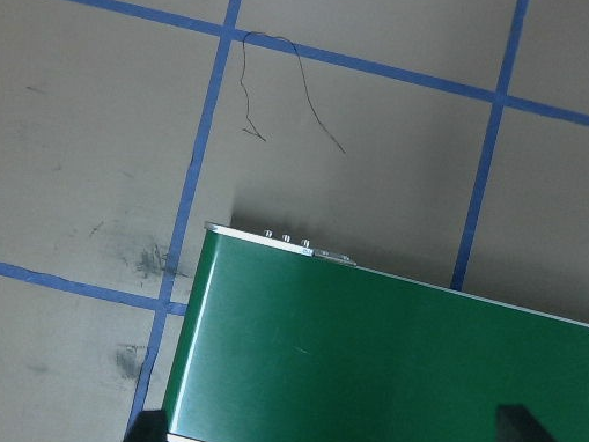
Any idea how far the spot at pixel <68, 399> is from the conveyor belt at pixel <410, 376> in m? Answer in JSON.
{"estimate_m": 0.288}
Need depth of the conveyor belt at pixel <410, 376> from the camera. Report lengths in m. Answer in JSON.
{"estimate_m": 0.395}
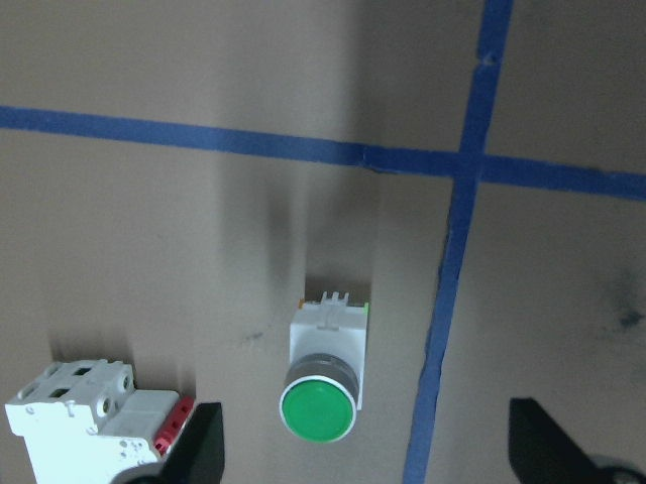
Any idea how far the spot at pixel <618, 110> is from the button at pixel <323, 378> in m? Answer in JSON.
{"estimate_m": 0.149}
Need depth of the spot at pixel <256, 174> from the camera. Report lengths in m. Answer in JSON.
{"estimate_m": 0.200}
